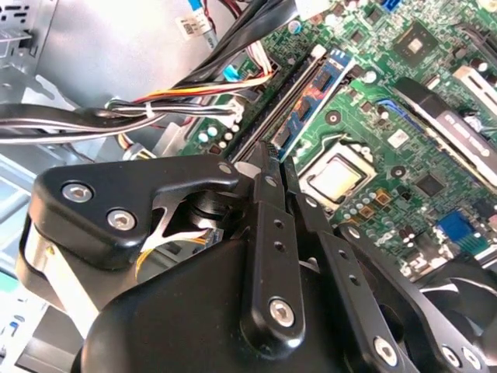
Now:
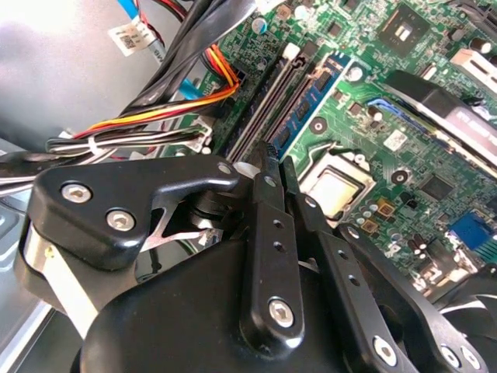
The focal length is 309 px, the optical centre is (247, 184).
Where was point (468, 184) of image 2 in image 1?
[458, 185]
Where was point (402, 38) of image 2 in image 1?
[414, 51]
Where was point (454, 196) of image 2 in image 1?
[444, 195]
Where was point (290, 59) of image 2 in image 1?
[316, 58]
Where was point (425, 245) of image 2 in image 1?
[413, 235]
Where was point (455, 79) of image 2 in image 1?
[455, 91]
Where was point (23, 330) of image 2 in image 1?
hidden
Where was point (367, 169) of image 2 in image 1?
[371, 160]
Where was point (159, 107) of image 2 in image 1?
[205, 85]
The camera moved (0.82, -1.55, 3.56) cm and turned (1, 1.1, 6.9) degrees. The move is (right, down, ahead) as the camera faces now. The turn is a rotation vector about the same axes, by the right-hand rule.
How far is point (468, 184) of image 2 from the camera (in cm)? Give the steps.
Match in image 1: (458, 185)
Lens distortion: small
With the camera's turn undone = (458, 185) rotated by (-1, -1.1, -6.9) degrees = (448, 166)
Shift in x = 448 − 468 = -20 px
Pixels from centre = 448 − 247 = 201 px
Depth = (focal length × move right − pixels from centre × move ahead) ÷ shift = (309 × 0.82 − 201 × 3.56) ÷ (-20) = (253.38 − 715.56) ÷ (-20) = -462.18 ÷ (-20) = 23.1 cm
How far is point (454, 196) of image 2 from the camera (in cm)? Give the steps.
Match in image 1: (444, 195)
Lens distortion: small
With the camera's turn undone = (444, 195) rotated by (-1, -1.1, -6.9) degrees = (436, 177)
Shift in y = 177 − 196 = -19 px
Pixels from centre = 177 − 184 = -7 px
Depth = (focal length × move down − pixels from centre × move ahead) ÷ shift = (309 × (-1.55) − (-7) × 3.56) ÷ (-19) = (-478.95 − (-24.92)) ÷ (-19) = -454.03 ÷ (-19) = 23.9 cm
